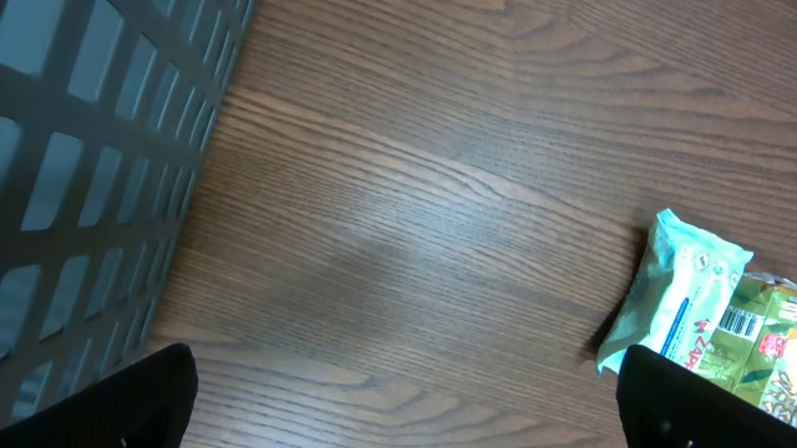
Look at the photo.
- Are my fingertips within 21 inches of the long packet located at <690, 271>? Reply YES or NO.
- YES
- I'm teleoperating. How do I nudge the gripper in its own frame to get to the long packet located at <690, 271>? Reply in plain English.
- The fingertips will meet the long packet located at <690, 271> after a gripper-frame move of 7.8 inches right, 3.0 inches down and 6.3 inches forward.
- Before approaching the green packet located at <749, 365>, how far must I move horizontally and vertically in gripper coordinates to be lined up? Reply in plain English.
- The gripper should go 10.0 inches right and 5.8 inches down.
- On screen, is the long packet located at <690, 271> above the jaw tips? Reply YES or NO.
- YES.
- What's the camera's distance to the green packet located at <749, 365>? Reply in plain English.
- That's 11.4 inches.
